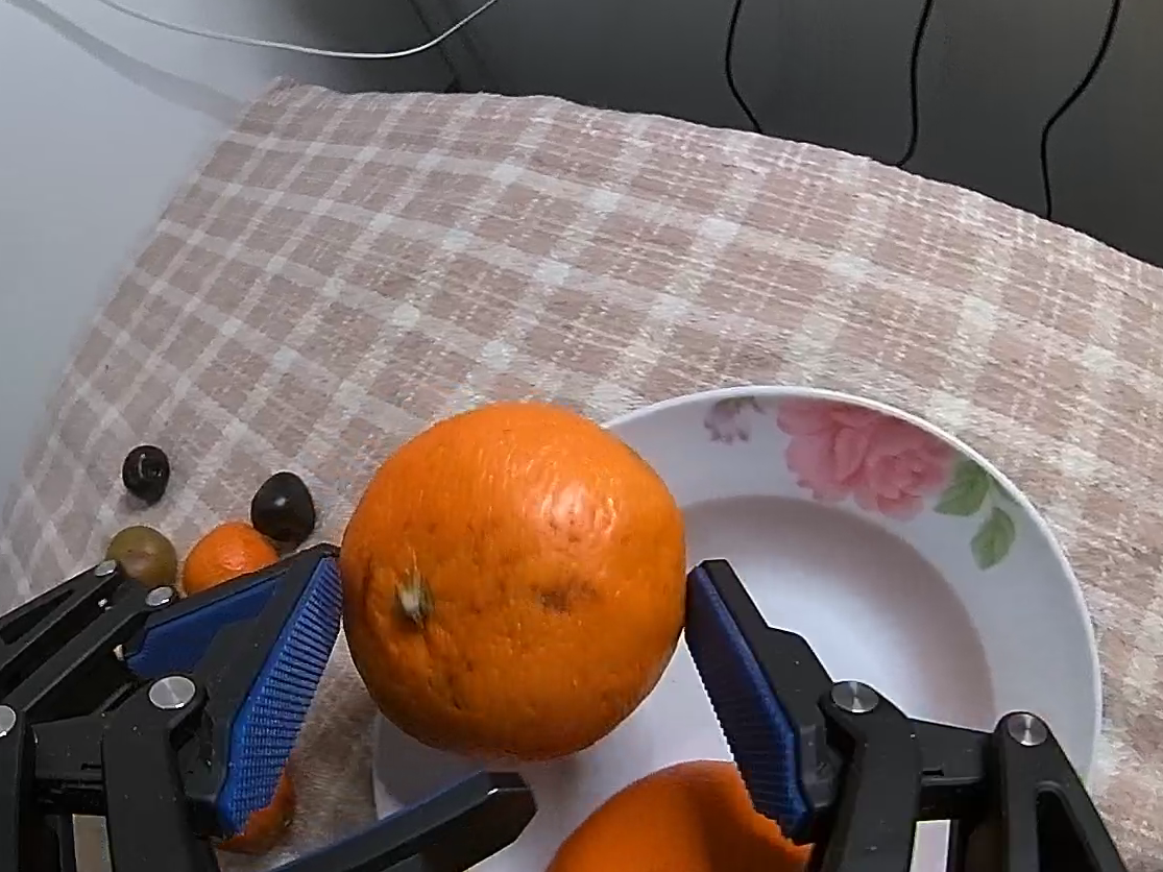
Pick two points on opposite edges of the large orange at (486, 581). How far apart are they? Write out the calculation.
Physical size: about 6.1 cm
Edge pixels: (342, 581), (684, 581)
Size in the image = 684 - 342 = 342 px
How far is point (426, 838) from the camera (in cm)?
7.6
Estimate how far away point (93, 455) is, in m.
0.300
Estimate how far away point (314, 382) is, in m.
0.258
